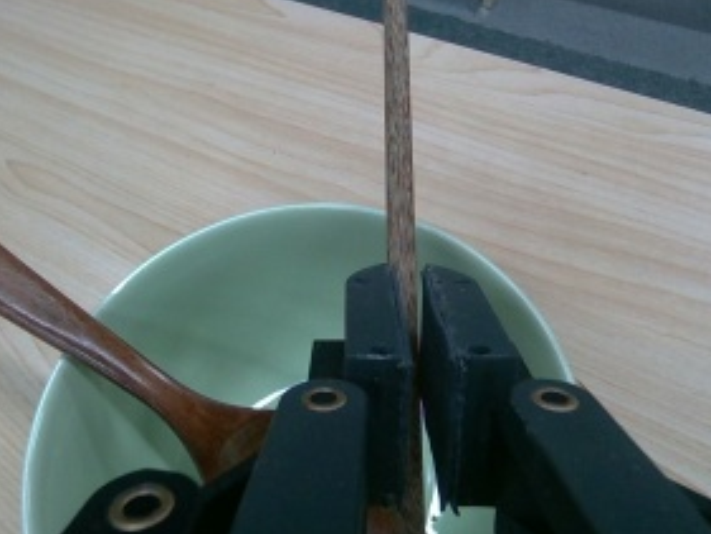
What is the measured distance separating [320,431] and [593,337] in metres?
0.167

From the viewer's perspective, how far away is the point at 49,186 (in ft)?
0.857

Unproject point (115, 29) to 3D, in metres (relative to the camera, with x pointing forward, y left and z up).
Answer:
(0.335, 0.146, 0.144)

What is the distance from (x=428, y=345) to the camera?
9.2 centimetres

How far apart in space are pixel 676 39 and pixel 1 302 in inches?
59.53

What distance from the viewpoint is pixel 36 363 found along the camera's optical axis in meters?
0.207

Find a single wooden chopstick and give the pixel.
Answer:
[401,163]

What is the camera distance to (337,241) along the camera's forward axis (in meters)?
0.158

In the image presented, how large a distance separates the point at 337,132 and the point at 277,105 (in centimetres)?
3.9

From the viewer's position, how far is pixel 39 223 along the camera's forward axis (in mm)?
248

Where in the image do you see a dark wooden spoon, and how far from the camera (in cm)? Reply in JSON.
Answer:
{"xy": [16, 287], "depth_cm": 12.7}

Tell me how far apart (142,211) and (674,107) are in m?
0.262

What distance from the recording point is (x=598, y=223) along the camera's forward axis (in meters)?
0.233

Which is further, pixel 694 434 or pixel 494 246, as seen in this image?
pixel 494 246

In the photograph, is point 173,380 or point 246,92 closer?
point 173,380

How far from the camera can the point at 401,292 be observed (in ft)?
0.334

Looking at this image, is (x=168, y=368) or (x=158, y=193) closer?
(x=168, y=368)

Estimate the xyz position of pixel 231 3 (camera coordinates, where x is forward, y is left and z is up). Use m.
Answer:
(0.345, 0.077, 0.164)

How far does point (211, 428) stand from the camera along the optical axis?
121 mm
